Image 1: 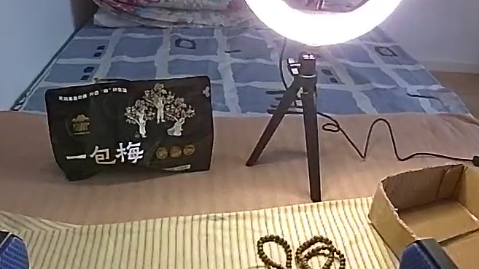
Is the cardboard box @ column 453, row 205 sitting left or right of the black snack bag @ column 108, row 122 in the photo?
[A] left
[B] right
[B]
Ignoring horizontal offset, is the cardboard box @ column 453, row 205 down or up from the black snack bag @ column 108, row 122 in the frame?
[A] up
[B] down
[B]
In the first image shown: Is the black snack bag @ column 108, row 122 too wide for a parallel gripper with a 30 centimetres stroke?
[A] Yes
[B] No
[B]
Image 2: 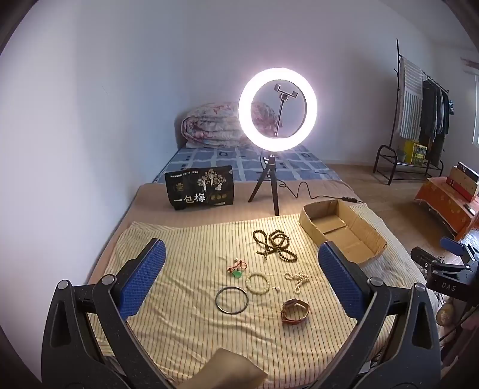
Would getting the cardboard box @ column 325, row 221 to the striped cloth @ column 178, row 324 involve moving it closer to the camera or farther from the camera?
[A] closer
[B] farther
[A]
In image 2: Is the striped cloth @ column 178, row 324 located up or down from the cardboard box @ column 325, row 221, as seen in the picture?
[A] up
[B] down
[B]
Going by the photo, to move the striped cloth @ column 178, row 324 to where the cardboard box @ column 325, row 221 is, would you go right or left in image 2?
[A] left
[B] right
[B]
